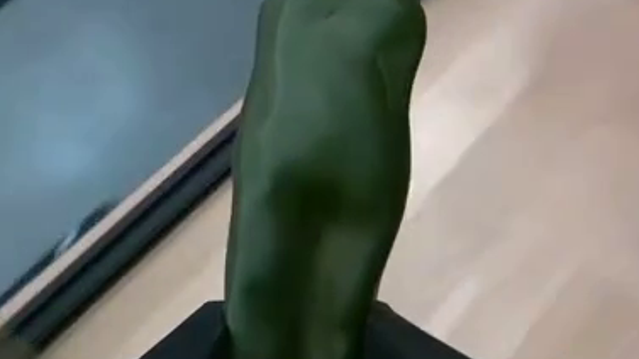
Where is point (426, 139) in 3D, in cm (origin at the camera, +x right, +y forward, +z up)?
(6.9, 38.5, 2.5)

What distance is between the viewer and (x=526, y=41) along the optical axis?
44.0 cm

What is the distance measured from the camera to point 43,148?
124.0 cm

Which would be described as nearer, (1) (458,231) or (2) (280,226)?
(2) (280,226)

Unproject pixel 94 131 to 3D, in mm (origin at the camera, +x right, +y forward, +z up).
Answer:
(-546, 1280, 119)

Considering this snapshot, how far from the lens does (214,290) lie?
0.32m

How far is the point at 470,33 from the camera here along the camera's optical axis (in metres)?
0.44

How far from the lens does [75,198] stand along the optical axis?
1180 mm

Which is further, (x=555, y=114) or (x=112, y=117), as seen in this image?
(x=112, y=117)

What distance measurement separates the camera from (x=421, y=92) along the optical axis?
15.96 inches

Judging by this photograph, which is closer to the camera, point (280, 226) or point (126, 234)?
point (280, 226)

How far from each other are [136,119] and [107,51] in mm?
243

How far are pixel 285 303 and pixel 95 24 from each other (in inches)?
61.60

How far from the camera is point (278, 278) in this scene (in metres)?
0.09

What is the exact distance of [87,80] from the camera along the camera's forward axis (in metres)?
1.36

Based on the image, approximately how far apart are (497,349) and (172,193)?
8.20 inches

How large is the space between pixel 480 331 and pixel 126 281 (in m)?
0.21
